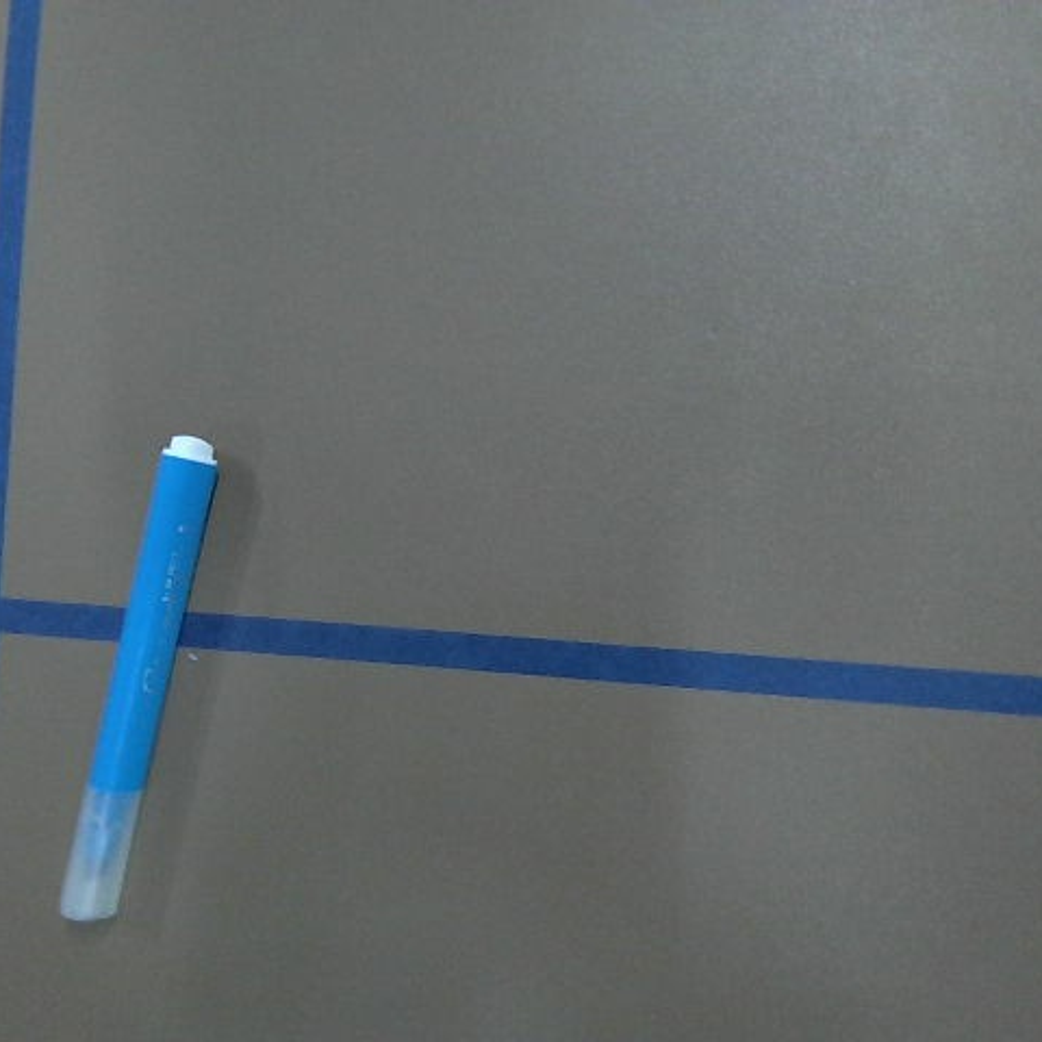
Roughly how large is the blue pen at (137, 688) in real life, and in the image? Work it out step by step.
Actual size ~ 13.3 cm
Opposite edges: (85, 918), (195, 440)
Apparent size = sqrt((195 - 85)**2 + (918 - 440)**2) = 490 px
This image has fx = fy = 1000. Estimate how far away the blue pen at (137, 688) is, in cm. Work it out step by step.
Distance from the camera = focal length * actual size / apparent size = 1000 * 13.3 / 490 = 27.1 cm
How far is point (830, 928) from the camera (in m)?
0.257
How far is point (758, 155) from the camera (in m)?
0.268
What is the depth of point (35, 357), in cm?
29.2
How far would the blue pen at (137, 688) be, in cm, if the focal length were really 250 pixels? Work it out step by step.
Distance from the camera = focal length * actual size / apparent size = 250 * 13.3 / 490 = 6.8 cm
